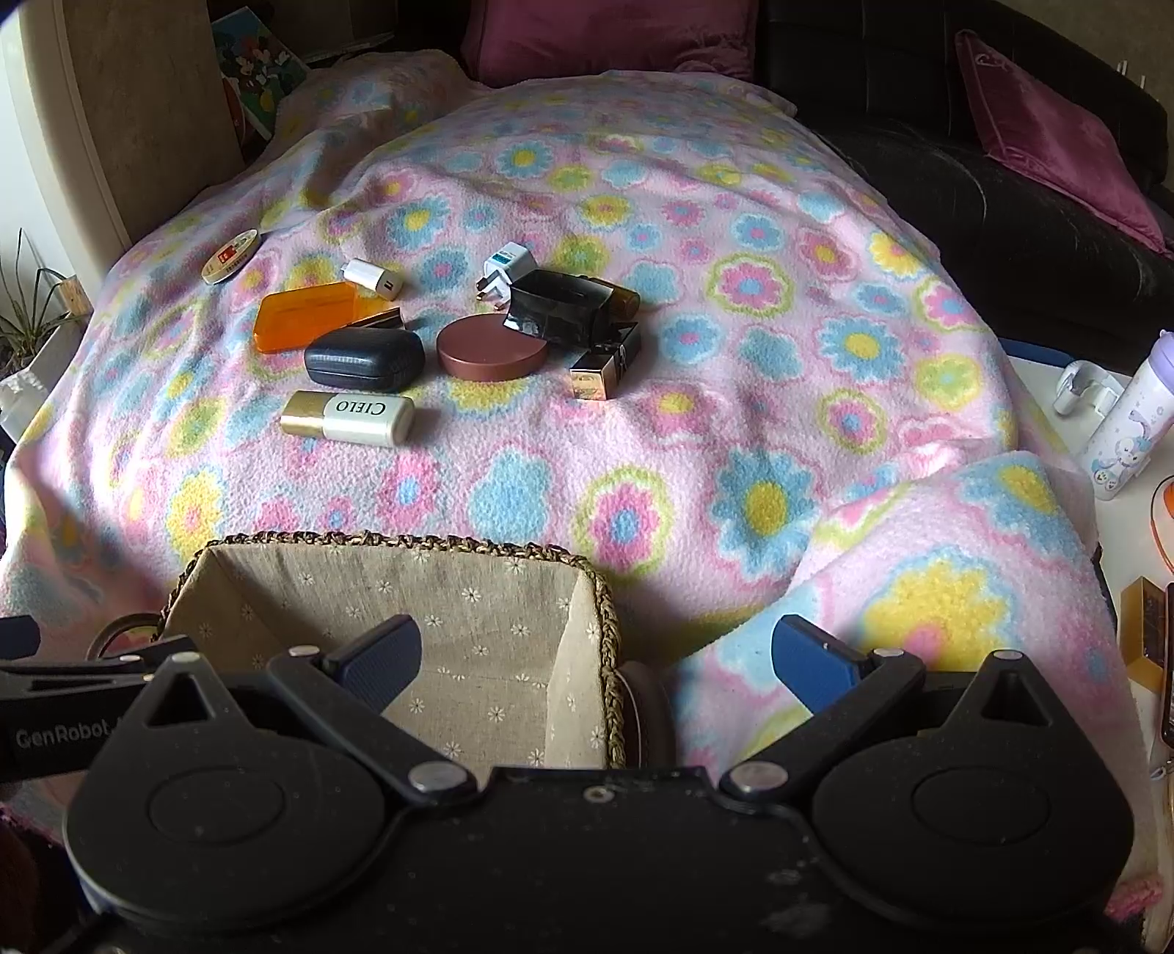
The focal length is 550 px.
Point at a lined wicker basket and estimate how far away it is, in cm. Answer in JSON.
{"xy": [397, 545], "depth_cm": 24.9}
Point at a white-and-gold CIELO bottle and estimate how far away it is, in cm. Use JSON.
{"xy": [347, 419], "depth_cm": 28.0}
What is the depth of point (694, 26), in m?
0.843
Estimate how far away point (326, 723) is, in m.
0.063
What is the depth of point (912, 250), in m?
0.429
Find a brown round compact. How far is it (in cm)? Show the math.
Pixel: (494, 347)
Edges: (437, 355), (545, 341)
Apparent size = sqrt((545 - 437)**2 + (355 - 341)**2) = 109 px
Physical size ~ 7.0 cm
Distance from the camera = focal length * physical size / apparent size = 550 * 7.0 / 109 = 35.3 cm
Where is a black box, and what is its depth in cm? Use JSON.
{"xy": [562, 312], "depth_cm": 33.7}
